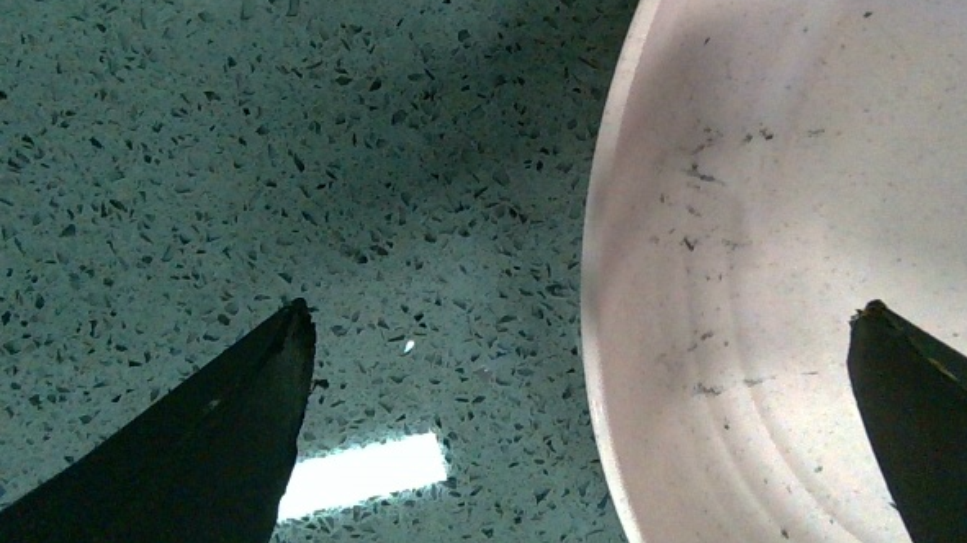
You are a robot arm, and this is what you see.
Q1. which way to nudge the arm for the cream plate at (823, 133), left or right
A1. right

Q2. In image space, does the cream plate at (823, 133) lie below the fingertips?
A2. no

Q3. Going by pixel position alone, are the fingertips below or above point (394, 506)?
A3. above

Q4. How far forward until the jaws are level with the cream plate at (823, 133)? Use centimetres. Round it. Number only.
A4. 3

